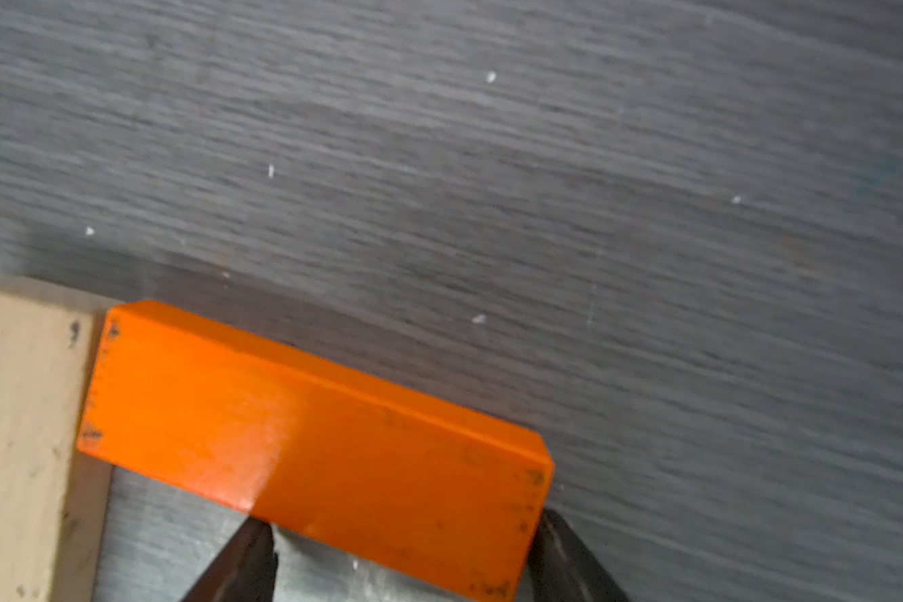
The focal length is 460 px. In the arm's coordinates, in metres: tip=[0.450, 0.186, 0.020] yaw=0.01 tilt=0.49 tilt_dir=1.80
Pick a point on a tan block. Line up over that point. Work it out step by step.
Tan block: at (7, 467)
Spot straight below the gripper: (415, 531)
Error right in the image ≈ -0.083 m
Error up in the image ≈ 0.013 m
Image right, in the arm's axes = (cos(yaw), sin(yaw)) = (cos(0.01), sin(0.01)) = (1.000, 0.010)
Image up, in the arm's axes = (-sin(yaw), cos(yaw)) = (-0.010, 1.000)
Move = error right × image right + error up × image up = -0.083 × (1.000, 0.010) + 0.013 × (-0.010, 1.000) = (-0.083, 0.012) m
New position = tip + move = (0.450, 0.186) + (-0.083, 0.012) = (0.367, 0.198) m
Distance to move = √((-0.083)² + 0.012²) = 0.084 m
Lined up before the move (within 0.02 m)? 0.084 ≥ 0.02, so no
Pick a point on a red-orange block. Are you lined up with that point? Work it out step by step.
Red-orange block: at (310, 446)
Spot straight below the gripper: (415, 531)
Error right in the image ≈ -0.019 m
Error up in the image ≈ 0.019 m
Image right, in the arm's axes = (cos(yaw), sin(yaw)) = (cos(0.01), sin(0.01)) = (1.000, 0.010)
Image up, in the arm's axes = (-sin(yaw), cos(yaw)) = (-0.010, 1.000)
Move = error right × image right + error up × image up = -0.019 × (1.000, 0.010) + 0.019 × (-0.010, 1.000) = (-0.019, 0.019) m
New position = tip + move = (0.450, 0.186) + (-0.019, 0.019) = (0.431, 0.205) m
Distance to move = √((-0.019)² + 0.019²) = 0.027 m
Lined up (within 0.02 m)? 0.027 ≥ 0.02, so no
